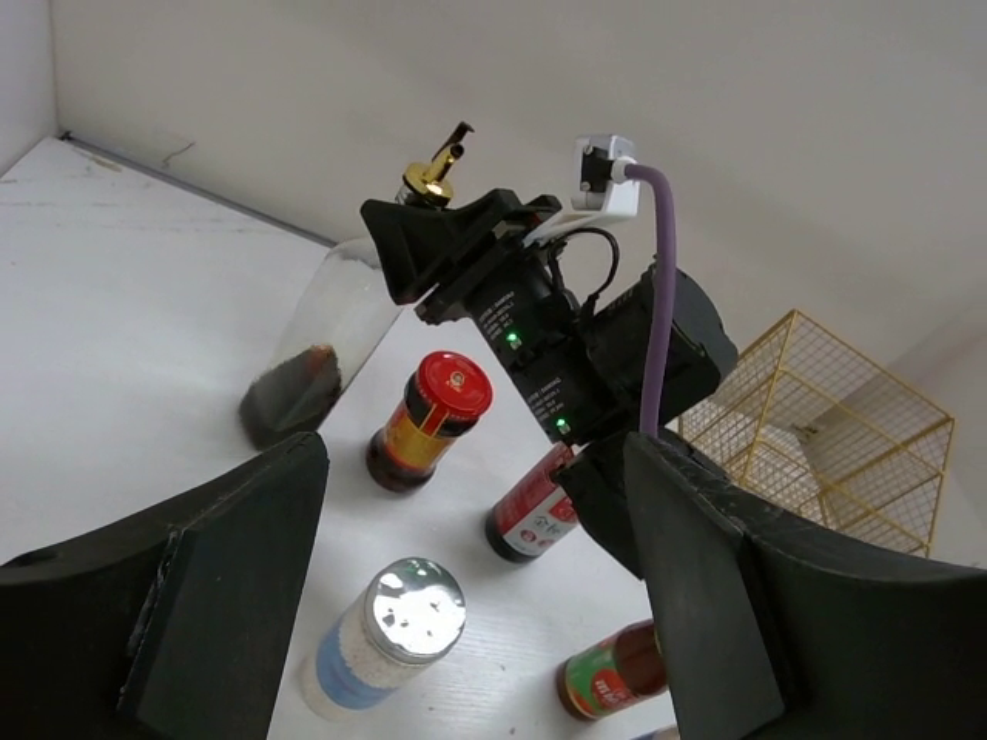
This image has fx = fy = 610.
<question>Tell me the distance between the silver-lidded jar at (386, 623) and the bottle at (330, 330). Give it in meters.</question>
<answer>approx 0.216 m</answer>
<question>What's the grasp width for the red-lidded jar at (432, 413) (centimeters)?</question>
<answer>Around 5.4 cm, I'd say.</answer>
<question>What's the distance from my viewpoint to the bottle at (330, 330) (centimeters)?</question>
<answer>44.4 cm or so.</answer>
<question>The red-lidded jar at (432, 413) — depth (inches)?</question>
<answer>The depth is 18.5 in.</answer>
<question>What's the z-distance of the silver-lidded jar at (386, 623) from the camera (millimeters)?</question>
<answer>The depth is 323 mm.</answer>
